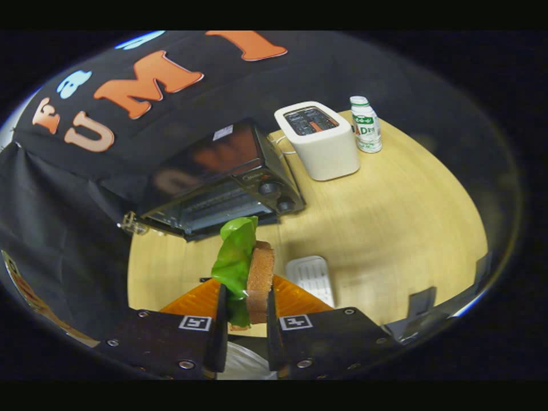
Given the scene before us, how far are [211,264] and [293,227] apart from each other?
0.700 ft

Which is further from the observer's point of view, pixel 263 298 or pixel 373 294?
pixel 373 294

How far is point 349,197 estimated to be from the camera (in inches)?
13.93

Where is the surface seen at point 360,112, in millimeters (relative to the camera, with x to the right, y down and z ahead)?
(195, -227, 312)

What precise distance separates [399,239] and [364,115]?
29.4 cm

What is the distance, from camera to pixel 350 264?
29.3 centimetres

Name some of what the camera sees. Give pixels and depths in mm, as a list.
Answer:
- glossy black toaster oven (219,182): 262 mm

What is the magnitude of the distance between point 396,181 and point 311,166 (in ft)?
0.632

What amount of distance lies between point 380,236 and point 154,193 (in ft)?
1.503

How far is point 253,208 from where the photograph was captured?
389mm

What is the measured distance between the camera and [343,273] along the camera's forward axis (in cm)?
29.0

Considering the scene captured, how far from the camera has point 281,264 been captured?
0.335 m

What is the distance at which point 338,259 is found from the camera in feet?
0.998

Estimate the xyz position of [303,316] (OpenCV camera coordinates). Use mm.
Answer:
(17, 62, 74)

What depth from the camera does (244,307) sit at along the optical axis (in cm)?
10.7

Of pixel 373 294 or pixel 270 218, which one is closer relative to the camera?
pixel 373 294

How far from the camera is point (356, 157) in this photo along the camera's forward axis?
1.132 ft

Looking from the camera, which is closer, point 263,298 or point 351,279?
point 263,298
